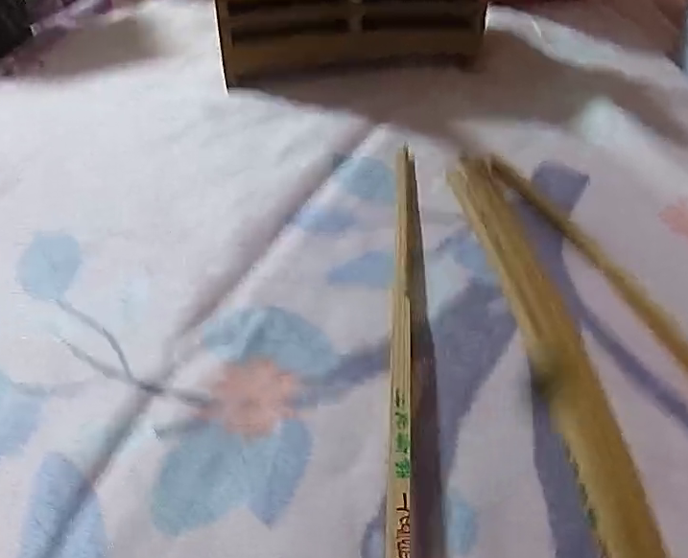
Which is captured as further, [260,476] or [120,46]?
[120,46]

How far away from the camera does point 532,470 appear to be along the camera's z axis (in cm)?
15.0

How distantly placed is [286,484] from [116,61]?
316 mm

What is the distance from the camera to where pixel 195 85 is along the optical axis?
31.3 centimetres

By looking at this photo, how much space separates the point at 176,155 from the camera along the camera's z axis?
0.261 meters

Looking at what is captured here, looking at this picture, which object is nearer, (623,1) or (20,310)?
(20,310)

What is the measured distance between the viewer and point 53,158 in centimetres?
27.0

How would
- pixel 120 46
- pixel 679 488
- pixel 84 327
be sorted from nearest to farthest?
pixel 679 488
pixel 84 327
pixel 120 46

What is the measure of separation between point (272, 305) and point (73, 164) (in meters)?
0.146

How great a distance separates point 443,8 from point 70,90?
219 mm

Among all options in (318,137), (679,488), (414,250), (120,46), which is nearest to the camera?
(679,488)

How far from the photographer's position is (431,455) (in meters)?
0.153

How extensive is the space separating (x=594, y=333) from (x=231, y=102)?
0.689 ft

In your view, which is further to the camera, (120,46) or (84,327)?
(120,46)

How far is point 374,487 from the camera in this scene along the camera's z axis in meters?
0.146

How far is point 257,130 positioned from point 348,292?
0.116m

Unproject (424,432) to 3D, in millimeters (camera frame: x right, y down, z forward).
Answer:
(22, 42, 159)

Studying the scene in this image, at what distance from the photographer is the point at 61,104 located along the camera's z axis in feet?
1.032

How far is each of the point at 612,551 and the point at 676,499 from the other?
30mm

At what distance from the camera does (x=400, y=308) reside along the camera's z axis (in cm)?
18.8

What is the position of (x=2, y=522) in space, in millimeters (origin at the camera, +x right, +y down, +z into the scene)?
(-100, 61, 138)

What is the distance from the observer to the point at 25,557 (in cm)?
13.1

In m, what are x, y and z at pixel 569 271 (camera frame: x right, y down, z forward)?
(0.082, -0.005, 0.207)
